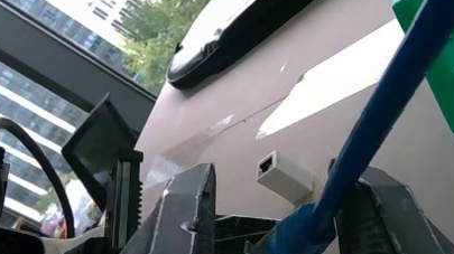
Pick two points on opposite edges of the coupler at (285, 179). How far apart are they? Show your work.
True size ~ 2.3 cm
Edges: (277, 193), (296, 164)
Size in the image = sqrt((296 - 277)**2 + (193 - 164)**2) = 35 px
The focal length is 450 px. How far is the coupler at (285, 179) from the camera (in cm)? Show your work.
Distance = focal length * true size / size in the image = 450 * 2.3 / 35 = 29.6 cm
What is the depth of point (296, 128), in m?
0.354
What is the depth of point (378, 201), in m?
0.074
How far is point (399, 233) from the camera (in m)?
0.068
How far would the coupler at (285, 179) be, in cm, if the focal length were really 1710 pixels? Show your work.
Distance = focal length * true size / size in the image = 1710 * 2.3 / 35 = 112.4 cm
